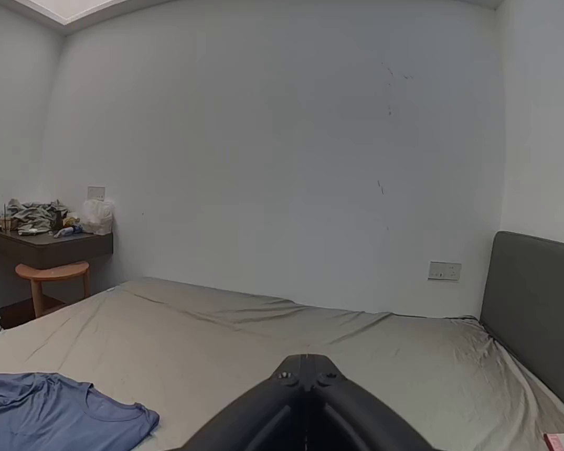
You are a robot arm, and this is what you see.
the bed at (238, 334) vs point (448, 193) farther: point (448, 193)
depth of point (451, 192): 1.34 m
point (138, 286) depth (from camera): 1.54 m
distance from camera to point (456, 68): 1.28 m
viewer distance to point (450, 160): 1.33 m
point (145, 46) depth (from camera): 1.68 m
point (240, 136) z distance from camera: 1.56 m
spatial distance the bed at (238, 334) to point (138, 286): 0.77 m
